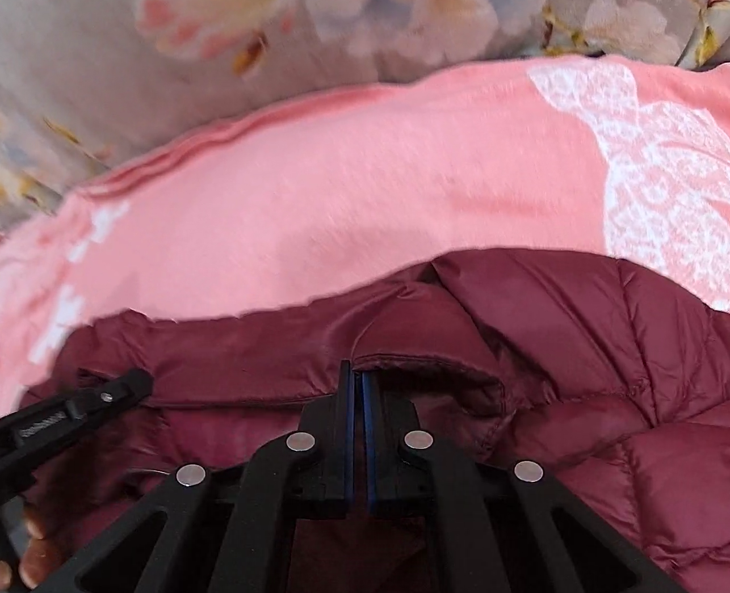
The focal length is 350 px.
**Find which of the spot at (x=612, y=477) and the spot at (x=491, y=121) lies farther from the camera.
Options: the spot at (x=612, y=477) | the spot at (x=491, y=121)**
the spot at (x=491, y=121)

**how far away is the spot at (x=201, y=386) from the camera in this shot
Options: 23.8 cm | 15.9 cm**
15.9 cm

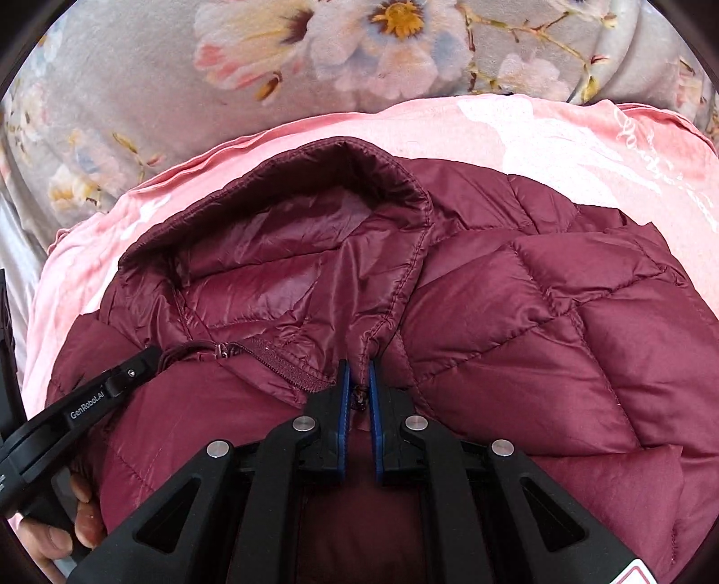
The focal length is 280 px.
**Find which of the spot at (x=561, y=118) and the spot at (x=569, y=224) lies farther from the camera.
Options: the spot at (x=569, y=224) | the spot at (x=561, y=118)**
the spot at (x=561, y=118)

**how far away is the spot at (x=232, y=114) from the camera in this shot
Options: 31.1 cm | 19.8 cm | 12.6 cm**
31.1 cm

